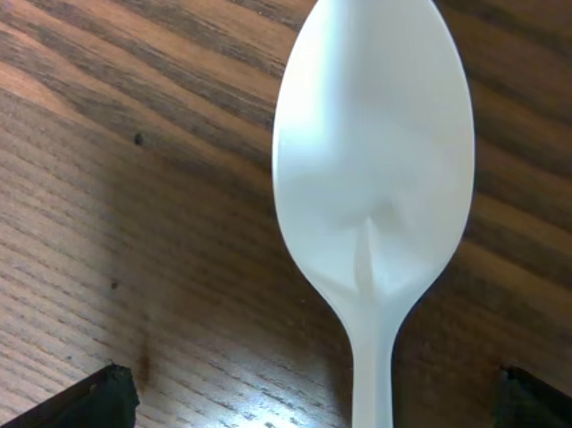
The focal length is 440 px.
- how far ahead along the gripper direction is the white spoon at (375,134)
Answer in metres.
- 0.014m
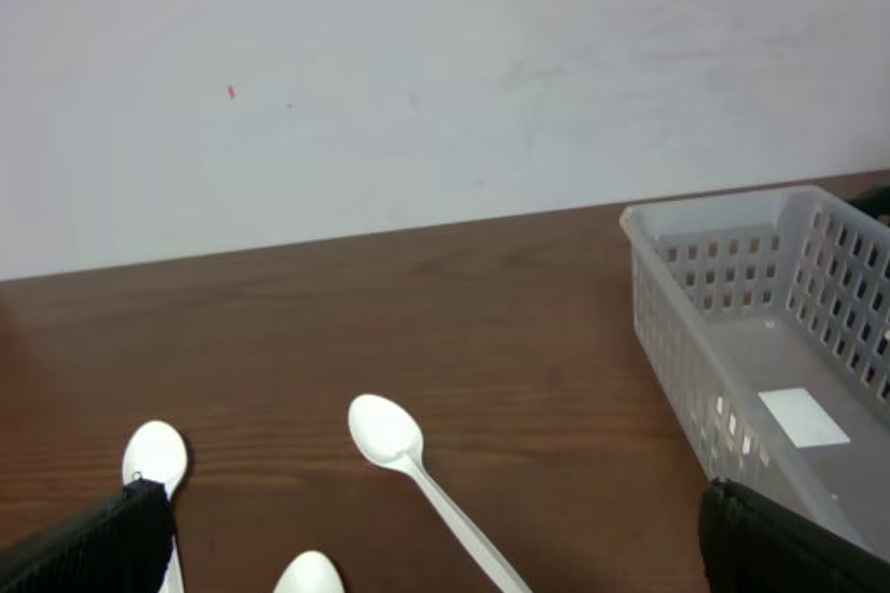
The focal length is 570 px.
- how far ahead along the gripper direction is the white plastic spoon at (314,583)
Answer in metres.
- 0.107m
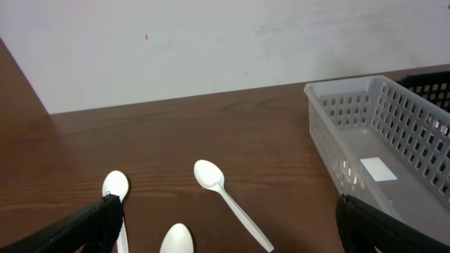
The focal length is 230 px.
- how far ahead along the gripper direction is the white plastic spoon at (177,242)
Answer in metres.
- 0.101m
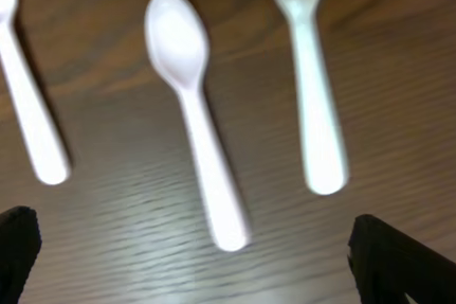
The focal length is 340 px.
- how far ahead along the gripper direction is the white spoon at (175,28)
Answer in metres.
- 0.129m
